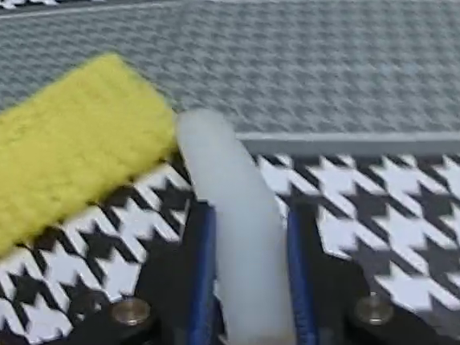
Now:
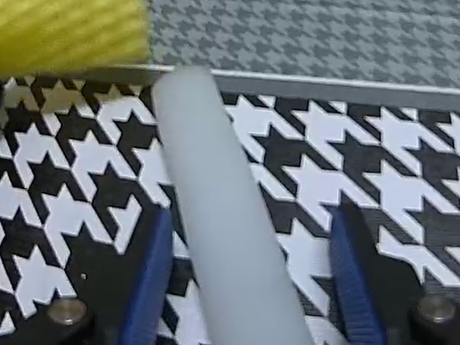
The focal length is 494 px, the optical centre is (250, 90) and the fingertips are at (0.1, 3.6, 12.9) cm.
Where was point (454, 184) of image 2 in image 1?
[450, 220]
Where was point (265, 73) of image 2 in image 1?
[279, 134]
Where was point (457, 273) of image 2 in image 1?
[457, 296]
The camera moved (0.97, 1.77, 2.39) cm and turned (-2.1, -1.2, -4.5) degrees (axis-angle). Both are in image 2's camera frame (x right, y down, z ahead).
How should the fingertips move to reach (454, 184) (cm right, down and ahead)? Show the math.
Same point in image 1: (450, 220)
Lens distortion: too large to triangulate
Depth by eye ≈ 13.7 cm
Right of the camera ≈ 6.1 cm
Down from the camera ≈ 2.8 cm
Offset = (right, down, depth) - fingertips = (6.1, 2.8, 13.7) - (0.1, 3.6, 12.9) = (6.0, -0.8, 0.8) cm
Between the fingers? no
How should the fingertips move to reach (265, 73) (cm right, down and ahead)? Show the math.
Same point in image 1: (279, 134)
Lens distortion: small
Without the rotation = (279, 134) rotated by (2.1, 1.2, 4.5) degrees = (286, 118)
Parallax in y = 118 - 73 = 45 px
Pixels from centre = 118 - 90 = 28 px
Depth = (focal length * move down - pixels from centre * move ahead) / parallax = (494 * 1.77 - 28 * 2.39) / 45 = (874.38 - 66.92) / 45 = 807.46 / 45 = 17.9 cm
Right of the camera = (x - centre x) * depth / focal length = (265 - 250) * 17.9 / 494 = 0.5 cm
Down from the camera = (y - centre y) * depth / focal length = (73 - 90) * 17.9 / 494 = -0.6 cm
Offset = (right, down, depth) - fingertips = (0.5, -0.6, 17.9) - (0.1, 3.6, 12.9) = (0.4, -4.2, 5.0) cm
Between the fingers? no
